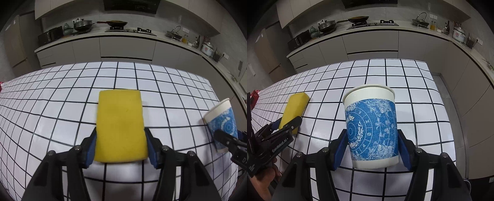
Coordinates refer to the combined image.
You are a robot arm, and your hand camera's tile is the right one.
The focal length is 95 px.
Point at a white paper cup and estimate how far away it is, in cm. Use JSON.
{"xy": [370, 128], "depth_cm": 8.5}
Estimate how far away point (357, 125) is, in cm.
8.9
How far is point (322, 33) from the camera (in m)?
1.134
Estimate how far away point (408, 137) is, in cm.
13.5
